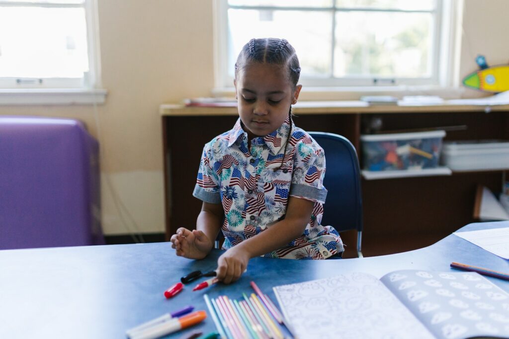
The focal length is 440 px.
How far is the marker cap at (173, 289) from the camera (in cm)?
69.1
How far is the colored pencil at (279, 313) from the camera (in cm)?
59.6
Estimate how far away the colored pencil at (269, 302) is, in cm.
64.2
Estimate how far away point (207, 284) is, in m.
0.717
